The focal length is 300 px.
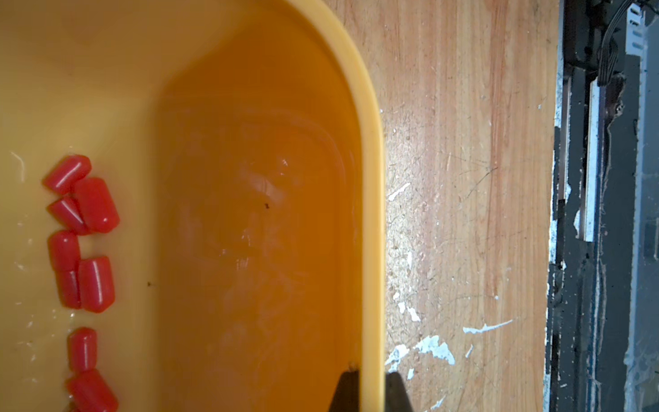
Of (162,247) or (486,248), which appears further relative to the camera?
(486,248)

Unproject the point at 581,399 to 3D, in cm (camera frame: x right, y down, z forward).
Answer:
(23.8, 17.1, 25.2)

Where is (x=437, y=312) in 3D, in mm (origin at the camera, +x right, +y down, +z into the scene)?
(79, 73, 210)

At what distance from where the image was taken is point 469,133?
21.7cm

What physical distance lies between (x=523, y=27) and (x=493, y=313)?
21.6cm

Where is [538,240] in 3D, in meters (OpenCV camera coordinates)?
(0.177, 0.027, 0.235)

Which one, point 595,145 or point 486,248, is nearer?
point 486,248

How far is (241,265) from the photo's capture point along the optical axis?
0.169 m

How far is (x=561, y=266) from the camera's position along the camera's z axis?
24.3 centimetres

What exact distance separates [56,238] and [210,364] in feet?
0.296

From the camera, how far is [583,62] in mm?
244

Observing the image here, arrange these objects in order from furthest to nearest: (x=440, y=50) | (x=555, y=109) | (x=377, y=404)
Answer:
(x=555, y=109) → (x=440, y=50) → (x=377, y=404)

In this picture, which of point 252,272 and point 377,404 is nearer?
point 377,404

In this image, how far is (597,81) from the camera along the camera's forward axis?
0.828 ft

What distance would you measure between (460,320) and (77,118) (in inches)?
9.87

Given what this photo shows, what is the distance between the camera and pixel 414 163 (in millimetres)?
205

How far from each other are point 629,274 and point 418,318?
24.5cm

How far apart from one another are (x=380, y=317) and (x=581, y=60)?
0.307 m

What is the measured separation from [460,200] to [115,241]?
210 mm

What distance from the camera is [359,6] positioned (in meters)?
0.196

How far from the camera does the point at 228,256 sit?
0.554 ft

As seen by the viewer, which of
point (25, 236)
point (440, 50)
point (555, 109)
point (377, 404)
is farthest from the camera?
point (555, 109)

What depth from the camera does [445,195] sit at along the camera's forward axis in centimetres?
21.2
